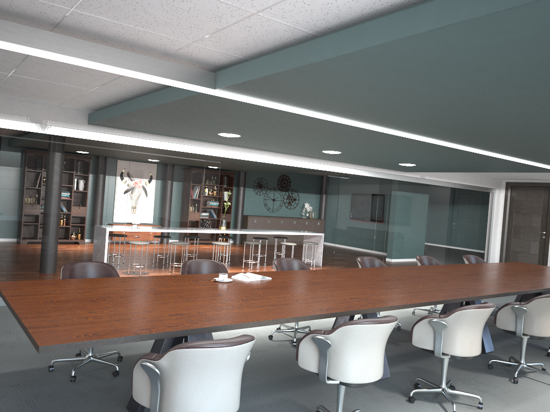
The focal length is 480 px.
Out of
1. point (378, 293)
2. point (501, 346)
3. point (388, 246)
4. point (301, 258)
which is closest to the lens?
point (378, 293)

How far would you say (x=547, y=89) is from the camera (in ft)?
8.13

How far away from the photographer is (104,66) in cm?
265

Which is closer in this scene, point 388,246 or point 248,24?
point 248,24

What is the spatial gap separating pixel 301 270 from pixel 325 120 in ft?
5.46

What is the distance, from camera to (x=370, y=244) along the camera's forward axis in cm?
850

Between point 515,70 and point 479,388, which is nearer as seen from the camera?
point 515,70

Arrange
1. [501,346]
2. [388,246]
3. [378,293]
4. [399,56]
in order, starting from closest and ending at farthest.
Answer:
[399,56] < [378,293] < [501,346] < [388,246]

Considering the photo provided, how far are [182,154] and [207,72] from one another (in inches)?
129

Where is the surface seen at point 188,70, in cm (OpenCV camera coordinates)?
(-54, -84, 296)

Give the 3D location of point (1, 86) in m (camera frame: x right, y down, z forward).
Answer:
(-2.48, -1.09, 4.32)

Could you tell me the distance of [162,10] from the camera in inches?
87.2

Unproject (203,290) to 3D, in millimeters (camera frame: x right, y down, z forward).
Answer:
(-482, 568, 3199)

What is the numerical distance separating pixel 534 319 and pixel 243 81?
3050 mm

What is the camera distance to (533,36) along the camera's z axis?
1766mm

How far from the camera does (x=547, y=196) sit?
10.2 metres

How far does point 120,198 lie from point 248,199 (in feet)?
27.0

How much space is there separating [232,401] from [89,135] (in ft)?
14.0

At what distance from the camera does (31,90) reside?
14.6 feet

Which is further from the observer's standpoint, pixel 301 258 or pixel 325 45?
pixel 301 258

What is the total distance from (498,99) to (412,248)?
678cm

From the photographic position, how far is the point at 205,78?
9.95 ft

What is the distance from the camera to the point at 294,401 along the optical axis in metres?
3.22
